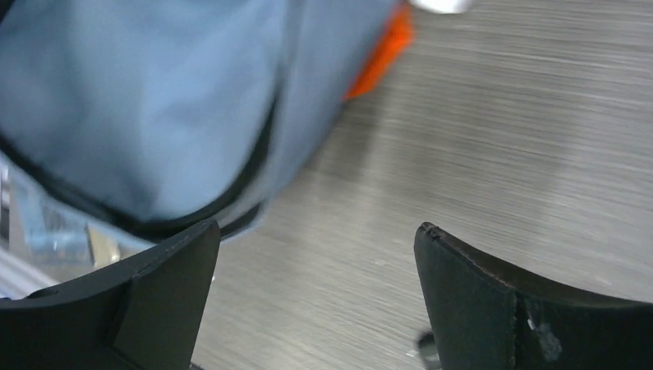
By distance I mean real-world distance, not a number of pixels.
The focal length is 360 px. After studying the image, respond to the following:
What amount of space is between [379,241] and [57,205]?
9.35 inches

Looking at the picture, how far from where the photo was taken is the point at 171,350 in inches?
4.04

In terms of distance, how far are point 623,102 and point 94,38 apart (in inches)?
14.22

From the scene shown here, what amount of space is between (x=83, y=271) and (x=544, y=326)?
0.429 metres

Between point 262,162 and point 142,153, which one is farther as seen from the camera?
point 142,153

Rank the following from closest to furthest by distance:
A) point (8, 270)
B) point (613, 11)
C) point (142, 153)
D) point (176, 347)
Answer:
point (176, 347), point (613, 11), point (142, 153), point (8, 270)

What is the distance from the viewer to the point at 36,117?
282 millimetres

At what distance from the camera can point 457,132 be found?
0.763 ft

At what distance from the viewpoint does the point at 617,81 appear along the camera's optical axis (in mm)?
197

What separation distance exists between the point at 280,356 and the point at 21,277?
0.387m

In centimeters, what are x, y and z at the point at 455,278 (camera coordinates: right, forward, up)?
(3.8, 10.4, -2.7)

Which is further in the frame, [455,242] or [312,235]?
[312,235]

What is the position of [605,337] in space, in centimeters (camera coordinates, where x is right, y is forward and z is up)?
(4.0, 5.1, -2.2)

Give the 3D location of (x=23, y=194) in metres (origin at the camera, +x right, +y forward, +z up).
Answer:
(-0.361, 0.413, -0.011)

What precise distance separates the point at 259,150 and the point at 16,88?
228mm

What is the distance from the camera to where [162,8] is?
248 mm

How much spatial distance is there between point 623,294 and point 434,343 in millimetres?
117

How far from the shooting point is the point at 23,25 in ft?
0.960

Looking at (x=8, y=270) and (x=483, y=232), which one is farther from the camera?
(x=8, y=270)

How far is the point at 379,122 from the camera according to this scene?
0.251 metres

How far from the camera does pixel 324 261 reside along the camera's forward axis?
283 mm

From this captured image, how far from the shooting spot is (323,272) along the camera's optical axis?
28.4 centimetres

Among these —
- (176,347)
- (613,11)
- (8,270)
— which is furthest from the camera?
(8,270)
